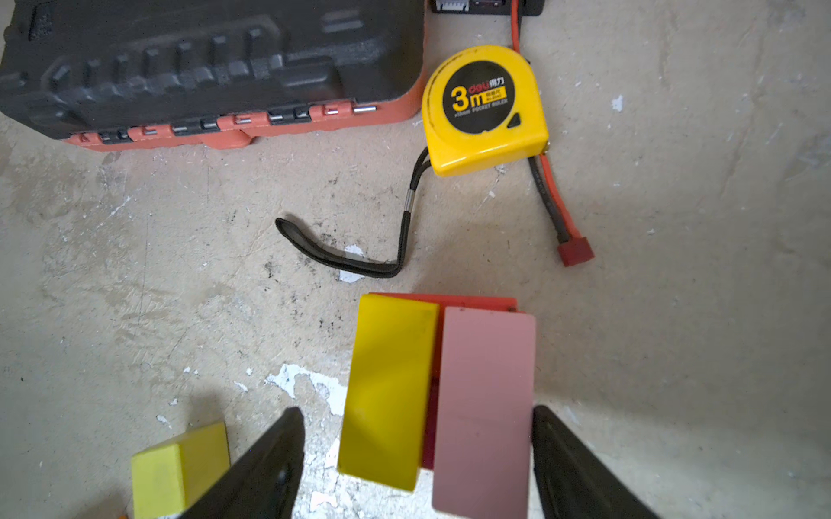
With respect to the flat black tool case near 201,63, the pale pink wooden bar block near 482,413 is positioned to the right in the frame.
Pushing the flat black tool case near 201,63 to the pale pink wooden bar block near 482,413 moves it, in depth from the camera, closer
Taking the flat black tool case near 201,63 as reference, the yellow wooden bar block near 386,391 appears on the right side in the photo.
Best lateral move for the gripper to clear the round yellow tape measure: left.
